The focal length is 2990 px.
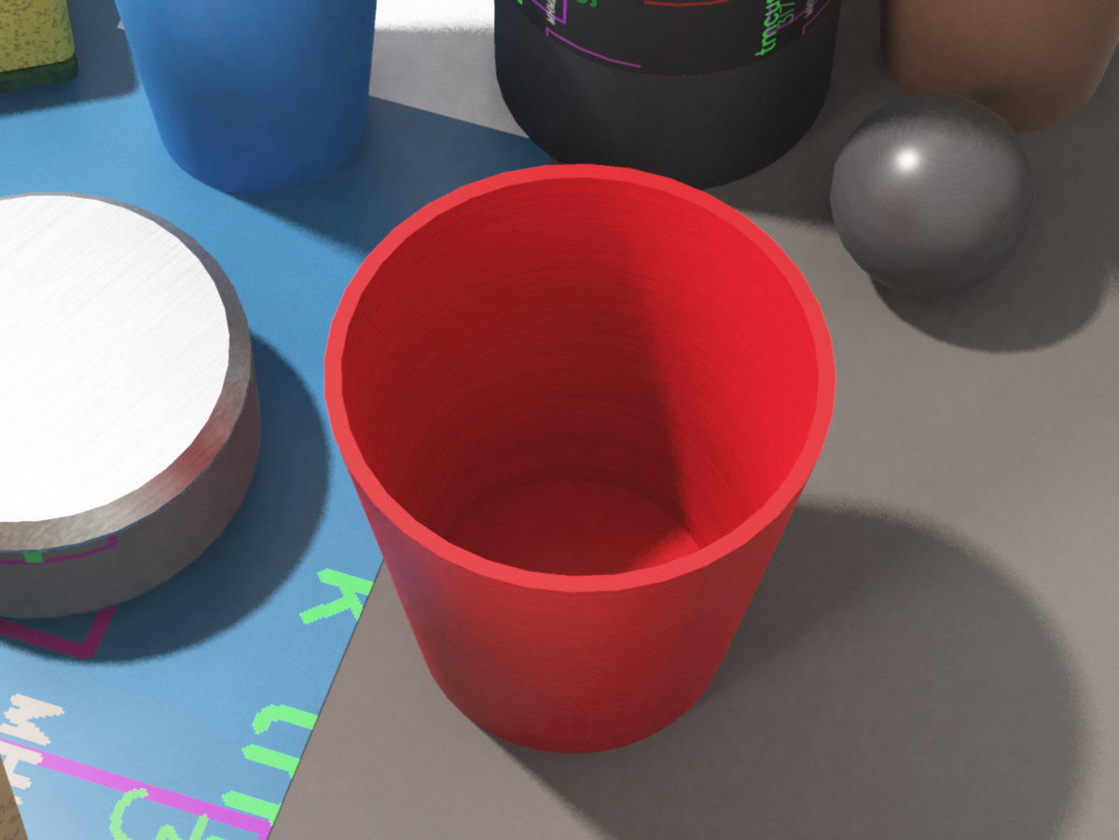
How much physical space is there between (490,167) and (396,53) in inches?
1.52

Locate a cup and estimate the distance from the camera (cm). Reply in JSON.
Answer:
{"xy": [577, 440], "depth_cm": 60.1}

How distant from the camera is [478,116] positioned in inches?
26.18

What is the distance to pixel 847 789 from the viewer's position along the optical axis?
578 millimetres

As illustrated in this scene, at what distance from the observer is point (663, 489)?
602 mm

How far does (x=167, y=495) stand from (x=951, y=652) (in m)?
0.158

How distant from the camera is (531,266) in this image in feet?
1.844

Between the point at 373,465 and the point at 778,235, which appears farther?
the point at 778,235

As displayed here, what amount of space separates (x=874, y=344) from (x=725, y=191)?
50mm

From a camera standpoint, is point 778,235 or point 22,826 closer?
point 22,826

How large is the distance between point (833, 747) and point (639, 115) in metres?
0.142

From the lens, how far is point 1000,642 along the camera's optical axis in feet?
1.954

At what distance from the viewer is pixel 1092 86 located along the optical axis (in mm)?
663

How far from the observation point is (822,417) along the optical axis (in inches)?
20.42

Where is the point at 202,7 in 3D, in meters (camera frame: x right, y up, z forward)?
(-0.070, 0.081, 0.590)

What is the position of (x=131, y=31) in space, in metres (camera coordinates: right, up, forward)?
(-0.088, 0.080, 0.616)

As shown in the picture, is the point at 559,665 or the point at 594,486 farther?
the point at 594,486

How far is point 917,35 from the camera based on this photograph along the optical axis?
64.7cm
